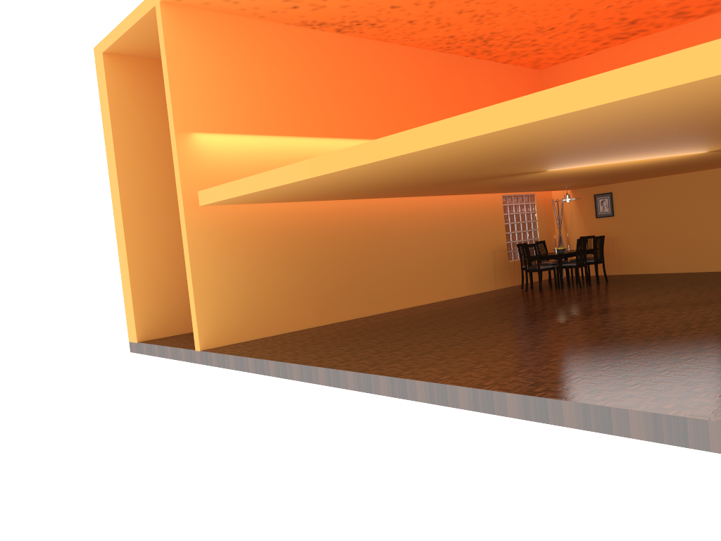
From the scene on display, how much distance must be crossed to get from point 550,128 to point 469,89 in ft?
24.2

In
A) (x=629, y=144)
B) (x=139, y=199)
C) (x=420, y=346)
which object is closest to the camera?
(x=629, y=144)

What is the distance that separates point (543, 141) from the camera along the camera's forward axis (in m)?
4.72

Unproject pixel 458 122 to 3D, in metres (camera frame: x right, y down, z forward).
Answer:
(0.66, -1.00, 4.23)

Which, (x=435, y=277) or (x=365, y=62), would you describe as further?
(x=435, y=277)

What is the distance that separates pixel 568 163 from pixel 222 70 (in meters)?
4.39

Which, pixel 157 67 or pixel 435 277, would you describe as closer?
pixel 157 67

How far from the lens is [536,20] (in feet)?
31.2

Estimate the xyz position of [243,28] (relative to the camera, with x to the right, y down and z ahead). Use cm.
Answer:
(-153, -315, 814)

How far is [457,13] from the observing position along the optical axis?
8870 mm

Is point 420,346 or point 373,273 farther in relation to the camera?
point 373,273

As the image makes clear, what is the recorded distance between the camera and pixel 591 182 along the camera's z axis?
34.3ft

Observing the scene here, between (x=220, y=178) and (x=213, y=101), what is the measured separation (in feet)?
3.16

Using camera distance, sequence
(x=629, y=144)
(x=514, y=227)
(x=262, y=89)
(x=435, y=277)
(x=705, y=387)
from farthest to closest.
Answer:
(x=514, y=227) > (x=435, y=277) > (x=262, y=89) > (x=629, y=144) > (x=705, y=387)

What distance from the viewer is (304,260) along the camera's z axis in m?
8.64

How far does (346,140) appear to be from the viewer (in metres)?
9.21

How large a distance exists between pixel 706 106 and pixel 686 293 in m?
4.97

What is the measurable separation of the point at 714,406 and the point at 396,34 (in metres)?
7.57

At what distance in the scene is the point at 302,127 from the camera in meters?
8.70

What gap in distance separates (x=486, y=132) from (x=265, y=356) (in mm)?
3659

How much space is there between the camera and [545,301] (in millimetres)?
8935

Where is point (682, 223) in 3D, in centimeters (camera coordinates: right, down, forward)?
(560, -81, 1085)

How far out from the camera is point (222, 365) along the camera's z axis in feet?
23.6
